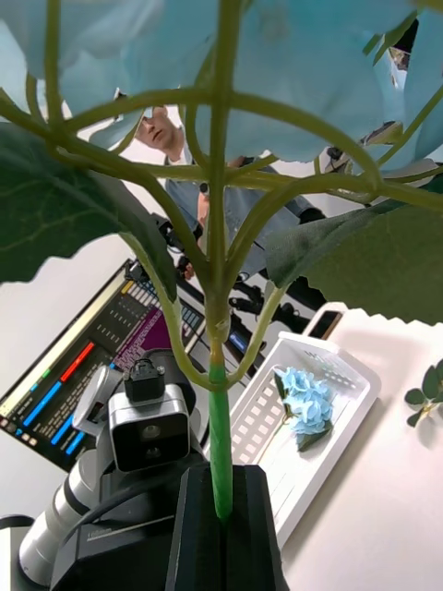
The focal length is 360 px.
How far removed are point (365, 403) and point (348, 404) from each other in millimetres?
81

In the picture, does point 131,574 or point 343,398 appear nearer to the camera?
point 131,574

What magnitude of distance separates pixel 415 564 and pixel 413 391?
8.88 inches

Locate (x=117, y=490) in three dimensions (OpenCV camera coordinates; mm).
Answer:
(-62, 121, 225)

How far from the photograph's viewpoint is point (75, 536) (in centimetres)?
19.8

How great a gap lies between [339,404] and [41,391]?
61.35 inches

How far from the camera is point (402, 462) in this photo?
48.9 cm

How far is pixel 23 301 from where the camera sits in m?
1.869

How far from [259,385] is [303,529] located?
30.2 cm

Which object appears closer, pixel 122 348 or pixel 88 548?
pixel 88 548

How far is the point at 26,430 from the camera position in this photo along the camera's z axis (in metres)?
1.696

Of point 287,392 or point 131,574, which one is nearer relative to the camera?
point 131,574

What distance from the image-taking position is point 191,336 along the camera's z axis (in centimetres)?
213.0

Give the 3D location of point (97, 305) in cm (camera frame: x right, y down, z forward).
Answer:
(-65.0, 4.6, 197.4)

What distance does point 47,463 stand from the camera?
5.617ft

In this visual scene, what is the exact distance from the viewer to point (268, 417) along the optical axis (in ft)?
2.665

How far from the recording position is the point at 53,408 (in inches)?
69.52

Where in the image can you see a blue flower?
(277, 65)
